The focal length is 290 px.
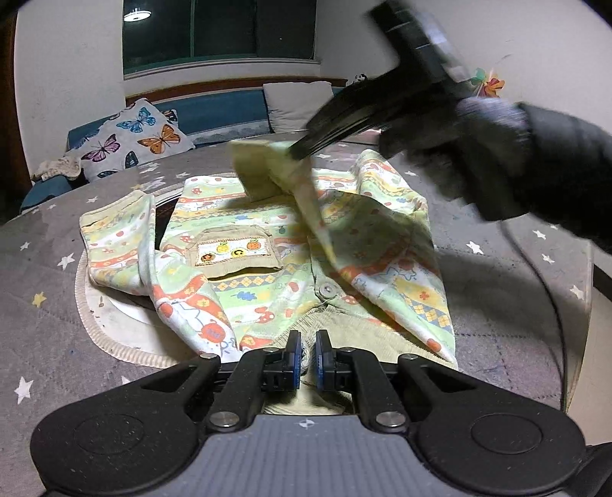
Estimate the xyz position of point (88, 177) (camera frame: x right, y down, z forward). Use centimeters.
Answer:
(-108.8, -44.9, 105.0)

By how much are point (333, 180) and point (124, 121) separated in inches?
58.42

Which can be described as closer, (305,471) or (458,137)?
(305,471)

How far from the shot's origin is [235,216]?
308 mm

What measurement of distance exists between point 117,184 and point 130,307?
1.079 feet

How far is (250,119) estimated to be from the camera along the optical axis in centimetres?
182.5

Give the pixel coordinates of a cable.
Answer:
(544,281)

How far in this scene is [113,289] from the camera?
0.207m

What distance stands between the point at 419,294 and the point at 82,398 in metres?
0.251

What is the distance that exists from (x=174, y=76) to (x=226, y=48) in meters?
0.669

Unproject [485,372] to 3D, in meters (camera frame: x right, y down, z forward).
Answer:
(0.123, 0.072, 0.160)

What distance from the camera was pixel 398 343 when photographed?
171 millimetres

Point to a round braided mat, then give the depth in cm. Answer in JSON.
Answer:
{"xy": [111, 332], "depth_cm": 17.3}

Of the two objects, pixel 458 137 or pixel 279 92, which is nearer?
pixel 458 137

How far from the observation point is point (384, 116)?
17.9 cm

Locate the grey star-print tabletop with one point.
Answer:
[39,267]

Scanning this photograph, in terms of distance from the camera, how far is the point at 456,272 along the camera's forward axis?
24.5 centimetres

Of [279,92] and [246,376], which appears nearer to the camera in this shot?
[246,376]

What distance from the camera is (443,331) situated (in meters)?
0.179

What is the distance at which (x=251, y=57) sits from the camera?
2.208 meters
